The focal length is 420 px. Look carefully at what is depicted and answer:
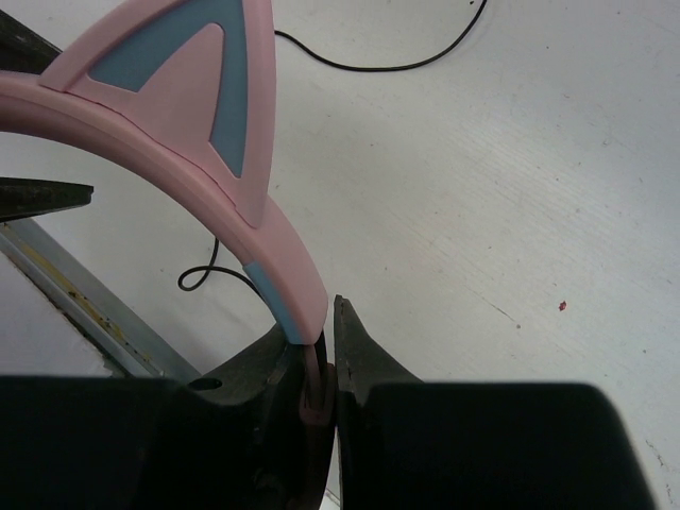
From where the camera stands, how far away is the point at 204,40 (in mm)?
82

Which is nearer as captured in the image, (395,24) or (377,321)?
(377,321)

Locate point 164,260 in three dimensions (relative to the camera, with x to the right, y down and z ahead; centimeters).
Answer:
(-12.7, 0.0, 30.0)

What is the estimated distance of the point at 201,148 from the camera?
3.42 inches

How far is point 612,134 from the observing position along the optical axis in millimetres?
266

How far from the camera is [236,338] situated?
0.932ft

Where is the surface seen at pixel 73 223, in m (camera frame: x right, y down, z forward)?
(-0.204, -0.029, 0.315)

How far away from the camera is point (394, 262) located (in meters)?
0.275

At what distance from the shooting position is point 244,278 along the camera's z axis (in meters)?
0.287

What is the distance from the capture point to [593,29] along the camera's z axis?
0.907ft

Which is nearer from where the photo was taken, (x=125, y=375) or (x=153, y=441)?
(x=153, y=441)

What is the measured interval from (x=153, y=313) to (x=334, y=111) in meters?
0.194

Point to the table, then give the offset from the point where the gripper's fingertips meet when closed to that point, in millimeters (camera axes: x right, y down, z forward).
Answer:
[372, 58], offset (29, -162, 147)

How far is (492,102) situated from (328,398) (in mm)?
249

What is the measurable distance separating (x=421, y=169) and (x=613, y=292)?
0.142 meters

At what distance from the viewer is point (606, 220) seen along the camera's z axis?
0.259 m

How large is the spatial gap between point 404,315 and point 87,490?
0.249m

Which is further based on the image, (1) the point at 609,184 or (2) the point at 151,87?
(1) the point at 609,184
